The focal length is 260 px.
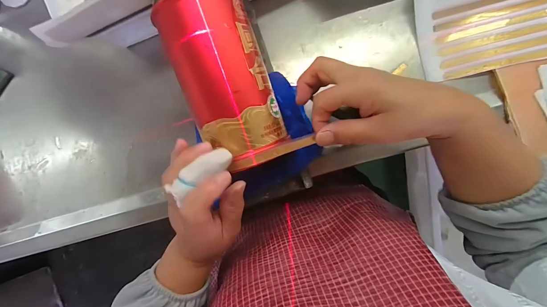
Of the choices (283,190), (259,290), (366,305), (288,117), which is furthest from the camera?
(283,190)

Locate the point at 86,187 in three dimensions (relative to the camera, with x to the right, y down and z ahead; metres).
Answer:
(-0.283, 0.051, 0.389)

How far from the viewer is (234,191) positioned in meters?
0.234

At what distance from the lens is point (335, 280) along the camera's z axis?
233 millimetres

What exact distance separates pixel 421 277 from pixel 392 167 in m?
0.767

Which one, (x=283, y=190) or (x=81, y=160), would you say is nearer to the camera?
(x=283, y=190)

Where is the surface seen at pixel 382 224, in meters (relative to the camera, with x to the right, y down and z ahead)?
(0.116, 0.076, 0.273)

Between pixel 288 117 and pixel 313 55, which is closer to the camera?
pixel 288 117

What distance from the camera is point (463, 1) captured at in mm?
312

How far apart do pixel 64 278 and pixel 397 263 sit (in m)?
1.337

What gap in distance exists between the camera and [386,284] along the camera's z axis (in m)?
0.214

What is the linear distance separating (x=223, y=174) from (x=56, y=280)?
4.246 feet

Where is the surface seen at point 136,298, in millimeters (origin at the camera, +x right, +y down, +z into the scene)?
(-150, 159, 281)

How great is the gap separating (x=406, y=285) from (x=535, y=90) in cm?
29.0

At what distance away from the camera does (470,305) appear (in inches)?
7.51

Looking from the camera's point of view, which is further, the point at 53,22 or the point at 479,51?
the point at 479,51

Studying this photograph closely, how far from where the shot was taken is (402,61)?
0.331 meters

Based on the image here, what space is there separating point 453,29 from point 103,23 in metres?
0.413

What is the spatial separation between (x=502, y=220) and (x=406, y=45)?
0.225 meters

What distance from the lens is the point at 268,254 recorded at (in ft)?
0.947

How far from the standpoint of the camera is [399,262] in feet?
0.752

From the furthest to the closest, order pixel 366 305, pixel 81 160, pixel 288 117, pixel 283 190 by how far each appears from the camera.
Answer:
1. pixel 81 160
2. pixel 283 190
3. pixel 288 117
4. pixel 366 305

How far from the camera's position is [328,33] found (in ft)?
1.128
